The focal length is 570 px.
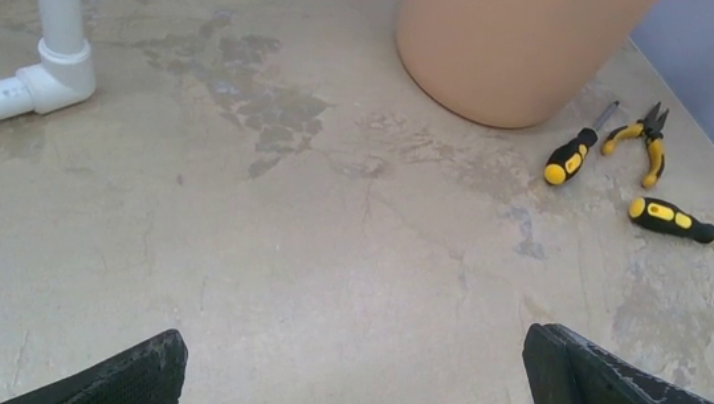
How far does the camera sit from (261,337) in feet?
1.28

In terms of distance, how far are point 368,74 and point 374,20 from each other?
0.09 meters

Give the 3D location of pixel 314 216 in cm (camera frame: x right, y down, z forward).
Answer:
(-3.3, 1.2, 46.2)

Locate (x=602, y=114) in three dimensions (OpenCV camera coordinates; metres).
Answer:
(0.286, -0.102, 0.654)

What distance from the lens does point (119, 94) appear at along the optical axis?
0.48 m

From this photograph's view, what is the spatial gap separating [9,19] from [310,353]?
37.2 centimetres

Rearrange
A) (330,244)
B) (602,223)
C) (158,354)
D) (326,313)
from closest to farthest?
(158,354) < (326,313) < (330,244) < (602,223)

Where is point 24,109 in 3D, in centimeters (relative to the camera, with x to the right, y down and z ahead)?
(-23.9, -6.6, 43.1)

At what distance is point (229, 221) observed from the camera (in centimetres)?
43.8

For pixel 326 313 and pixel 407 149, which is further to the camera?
pixel 407 149

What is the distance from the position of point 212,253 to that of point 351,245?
10.6 centimetres

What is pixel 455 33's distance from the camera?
515 mm

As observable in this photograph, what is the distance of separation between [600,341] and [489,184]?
0.17 m

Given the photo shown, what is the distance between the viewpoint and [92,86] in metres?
0.46

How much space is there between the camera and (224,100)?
1.667ft

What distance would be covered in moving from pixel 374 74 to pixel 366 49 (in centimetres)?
3.6

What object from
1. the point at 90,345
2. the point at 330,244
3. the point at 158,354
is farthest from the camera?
the point at 330,244

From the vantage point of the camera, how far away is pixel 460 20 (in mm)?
503

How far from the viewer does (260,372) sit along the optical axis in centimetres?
37.6

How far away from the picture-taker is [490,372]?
1.380 feet

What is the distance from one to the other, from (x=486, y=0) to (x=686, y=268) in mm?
328

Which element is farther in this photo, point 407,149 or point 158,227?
point 407,149

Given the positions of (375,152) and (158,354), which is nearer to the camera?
(158,354)
